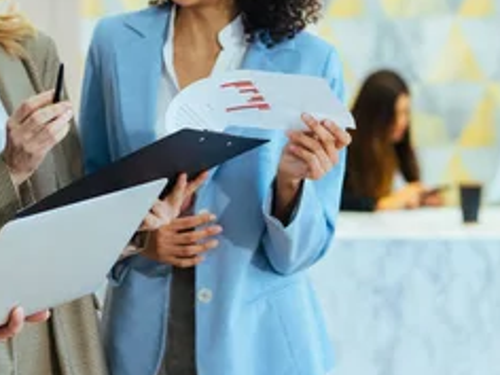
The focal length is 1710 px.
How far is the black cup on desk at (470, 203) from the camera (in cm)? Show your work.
Opposite edges: (470, 182), (470, 223)
Real size ≈ 12.6 cm
Apparent size = 223 - 182 = 41 px
Distance from the camera = focal length * real size / apparent size = 1710 * 12.6 / 41 = 525.5 cm
